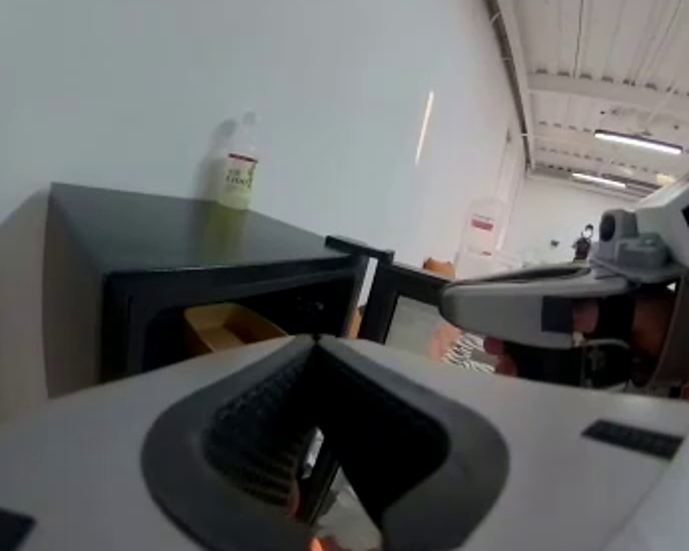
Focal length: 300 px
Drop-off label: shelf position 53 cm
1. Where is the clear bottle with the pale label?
It is standing on top of the dark box-shaped appliance.
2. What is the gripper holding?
Nothing that can be clearly seen.
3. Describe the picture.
A wrist-camera view shows a gripper in front of a dark appliance with its door open and a bottle on top, with another robotic gripper on the right, in a white-walled room.
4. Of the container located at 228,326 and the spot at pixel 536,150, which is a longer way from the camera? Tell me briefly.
It's the spot at pixel 536,150.
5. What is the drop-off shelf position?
53 cm
